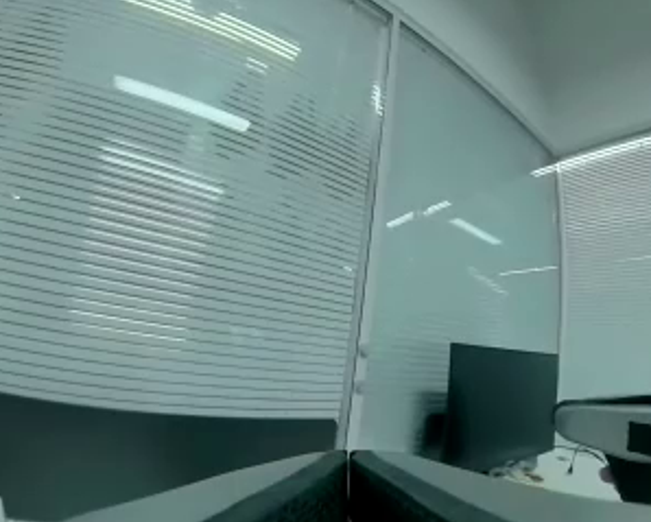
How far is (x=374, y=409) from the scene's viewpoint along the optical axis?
803 millimetres

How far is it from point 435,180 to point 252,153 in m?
0.61

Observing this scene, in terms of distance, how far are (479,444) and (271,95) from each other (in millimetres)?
1072

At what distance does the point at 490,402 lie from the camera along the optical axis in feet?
2.68

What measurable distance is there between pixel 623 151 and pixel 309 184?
1.69 m

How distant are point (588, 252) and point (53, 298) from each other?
2.03 m

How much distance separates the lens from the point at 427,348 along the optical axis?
0.93m

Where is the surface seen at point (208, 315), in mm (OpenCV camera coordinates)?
(-236, 108, 642)

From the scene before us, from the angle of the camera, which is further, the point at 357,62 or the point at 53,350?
the point at 357,62

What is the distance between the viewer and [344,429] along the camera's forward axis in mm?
742

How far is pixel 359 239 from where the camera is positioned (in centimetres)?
86.3

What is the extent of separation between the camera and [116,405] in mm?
521

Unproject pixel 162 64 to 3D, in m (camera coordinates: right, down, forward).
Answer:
(-0.365, -0.447, 0.657)

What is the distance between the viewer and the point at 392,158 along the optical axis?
0.96m

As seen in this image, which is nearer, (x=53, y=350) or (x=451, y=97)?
(x=53, y=350)

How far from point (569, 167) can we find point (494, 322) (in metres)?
1.14

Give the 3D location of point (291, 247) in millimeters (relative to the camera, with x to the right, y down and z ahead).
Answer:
(-78, -31, 760)

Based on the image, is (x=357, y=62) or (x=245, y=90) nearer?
(x=245, y=90)

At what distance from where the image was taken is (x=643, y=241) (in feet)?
3.87

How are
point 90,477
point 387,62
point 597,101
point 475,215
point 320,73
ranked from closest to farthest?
point 90,477, point 320,73, point 387,62, point 475,215, point 597,101

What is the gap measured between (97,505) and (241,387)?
14.18 inches

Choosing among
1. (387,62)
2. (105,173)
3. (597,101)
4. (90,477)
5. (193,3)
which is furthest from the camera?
(597,101)

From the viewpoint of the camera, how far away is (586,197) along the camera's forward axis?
4.778 feet
